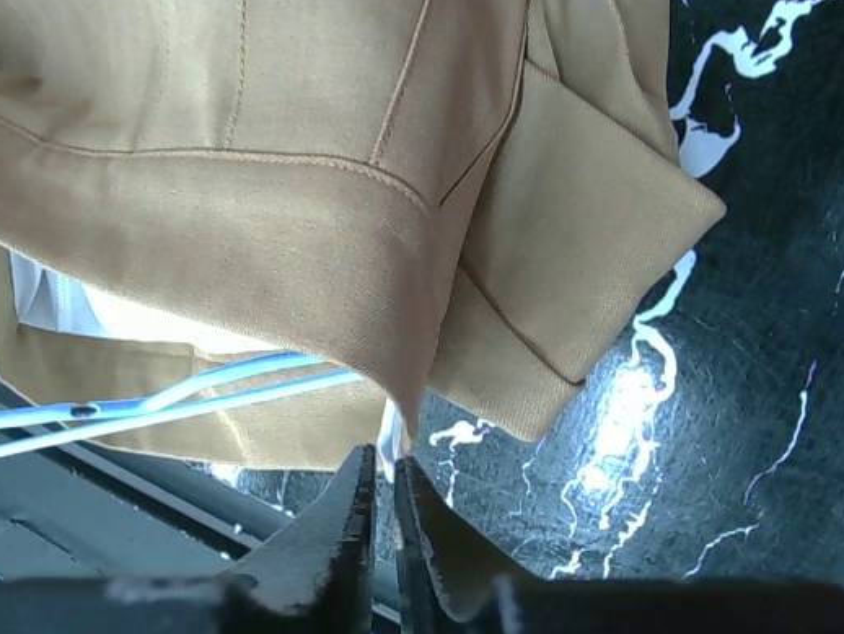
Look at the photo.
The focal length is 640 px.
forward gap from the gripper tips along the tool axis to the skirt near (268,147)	48 mm
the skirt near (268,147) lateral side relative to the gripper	Left
